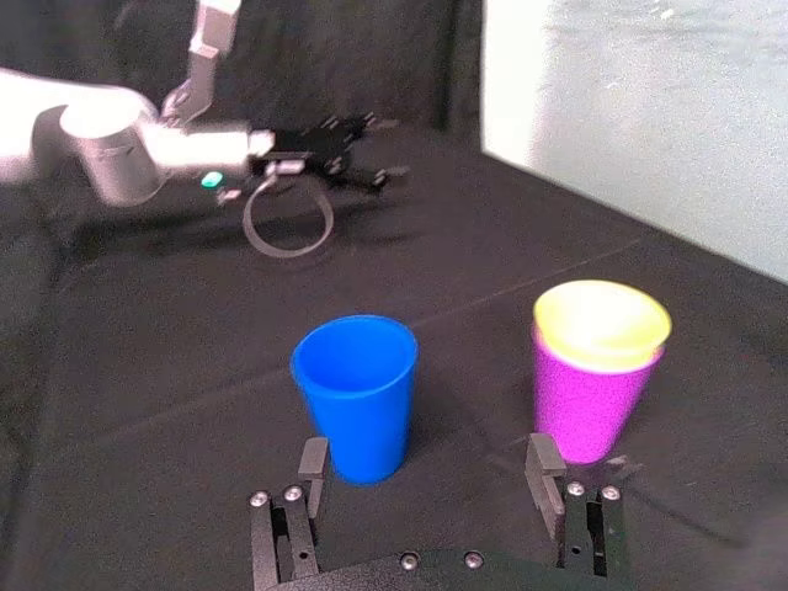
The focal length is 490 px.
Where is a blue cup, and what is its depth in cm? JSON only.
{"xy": [356, 394], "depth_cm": 22.7}
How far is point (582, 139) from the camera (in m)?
0.94
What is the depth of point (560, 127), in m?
0.98
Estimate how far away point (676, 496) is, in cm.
26.3
